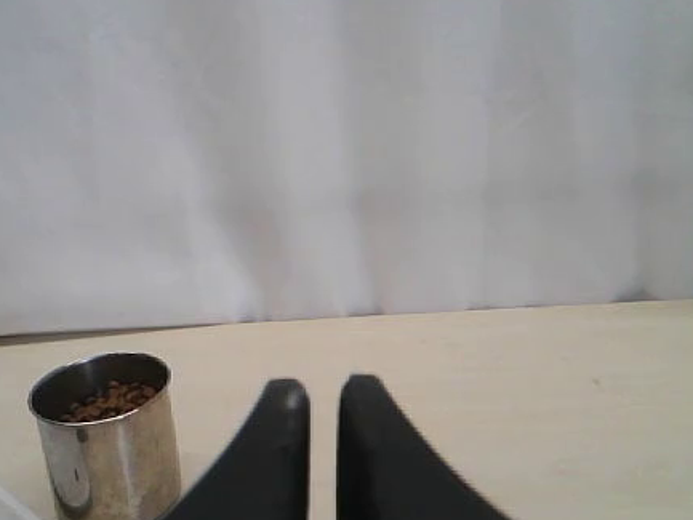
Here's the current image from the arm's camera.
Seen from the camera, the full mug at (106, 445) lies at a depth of 439 millimeters.
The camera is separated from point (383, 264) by 741 millimeters.
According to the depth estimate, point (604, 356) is 666 millimeters from the camera.
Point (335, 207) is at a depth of 716 millimeters.
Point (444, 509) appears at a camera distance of 79 millimeters.
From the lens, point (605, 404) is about 596 millimeters away.
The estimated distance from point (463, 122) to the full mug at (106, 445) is 413 millimeters.
